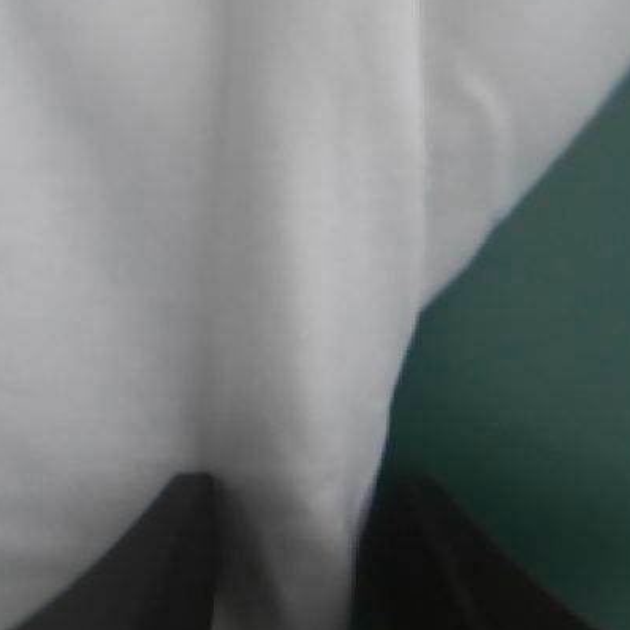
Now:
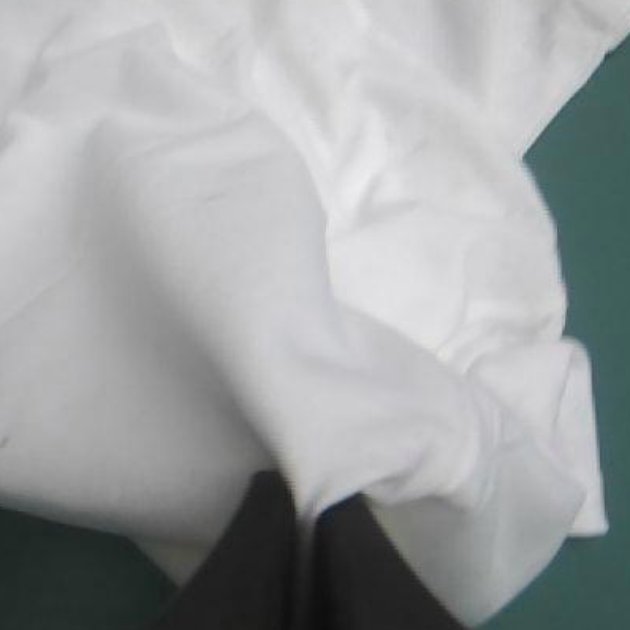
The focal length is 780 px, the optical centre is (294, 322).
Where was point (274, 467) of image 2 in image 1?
moved
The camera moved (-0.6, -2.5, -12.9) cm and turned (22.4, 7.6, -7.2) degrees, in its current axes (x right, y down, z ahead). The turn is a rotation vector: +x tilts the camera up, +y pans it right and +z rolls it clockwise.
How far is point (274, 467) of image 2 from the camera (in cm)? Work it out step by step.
In image 1: it moved, so can't triangulate
Estimated depth ~ 13.2 cm
